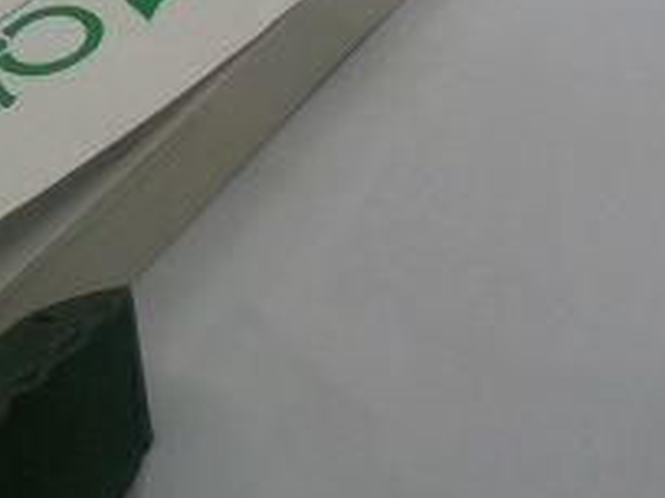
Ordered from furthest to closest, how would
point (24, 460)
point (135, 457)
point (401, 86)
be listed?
point (401, 86) > point (135, 457) > point (24, 460)

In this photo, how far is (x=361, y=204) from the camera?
113mm

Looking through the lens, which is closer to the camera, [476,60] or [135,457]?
[135,457]

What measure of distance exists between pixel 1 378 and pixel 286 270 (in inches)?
1.93

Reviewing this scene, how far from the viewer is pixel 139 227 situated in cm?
10.5

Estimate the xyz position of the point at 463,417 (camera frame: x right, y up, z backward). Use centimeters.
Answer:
(1.8, -2.3, -9.6)

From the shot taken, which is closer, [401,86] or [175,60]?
[175,60]

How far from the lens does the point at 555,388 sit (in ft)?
0.316

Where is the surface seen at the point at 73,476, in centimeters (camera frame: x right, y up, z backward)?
(-2.5, -2.2, -7.2)

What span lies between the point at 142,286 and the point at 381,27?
0.204 ft

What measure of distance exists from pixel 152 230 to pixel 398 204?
37 millimetres

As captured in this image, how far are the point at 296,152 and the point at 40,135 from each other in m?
0.039

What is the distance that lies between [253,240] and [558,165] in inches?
1.97

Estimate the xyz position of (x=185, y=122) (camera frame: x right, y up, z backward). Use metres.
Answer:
(-0.020, 0.017, -0.102)

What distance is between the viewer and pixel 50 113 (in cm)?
9.9

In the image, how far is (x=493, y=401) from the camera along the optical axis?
97 millimetres

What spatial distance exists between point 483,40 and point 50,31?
0.070 meters

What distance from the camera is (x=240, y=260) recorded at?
0.111m

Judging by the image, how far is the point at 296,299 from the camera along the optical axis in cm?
10.7

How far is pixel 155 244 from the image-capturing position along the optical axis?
11.0cm

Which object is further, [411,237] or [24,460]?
[411,237]

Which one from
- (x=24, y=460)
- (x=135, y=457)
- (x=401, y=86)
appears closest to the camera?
(x=24, y=460)

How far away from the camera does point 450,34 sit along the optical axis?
12.8 centimetres
